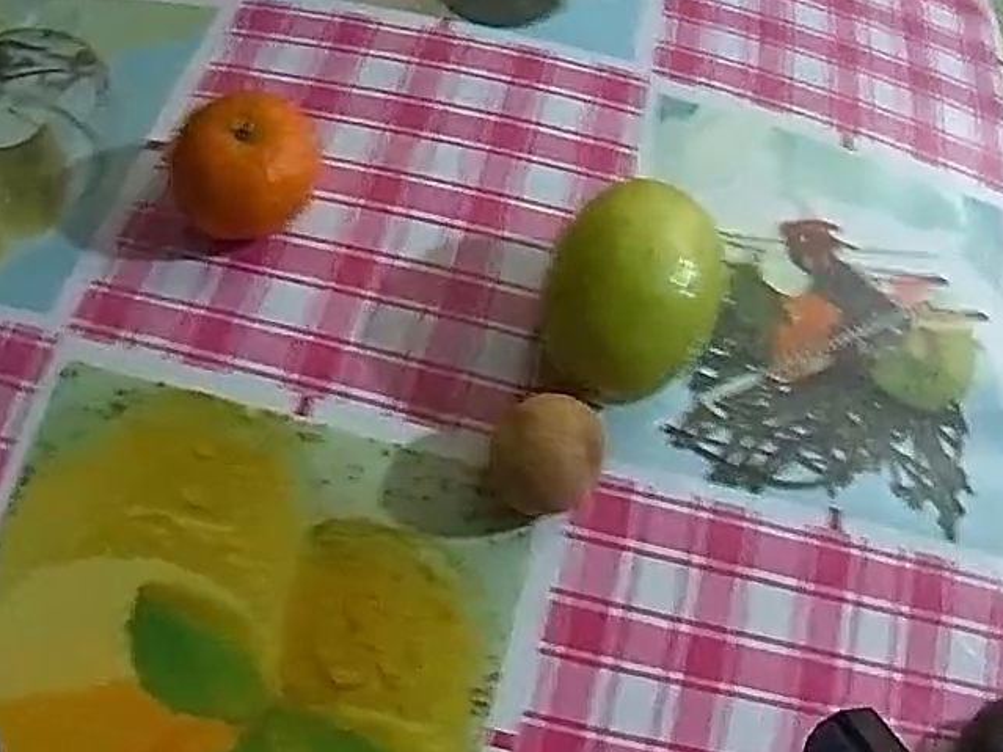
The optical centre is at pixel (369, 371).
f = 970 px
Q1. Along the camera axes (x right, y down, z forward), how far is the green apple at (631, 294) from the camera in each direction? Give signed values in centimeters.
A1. (4.8, -2.7, 18.9)

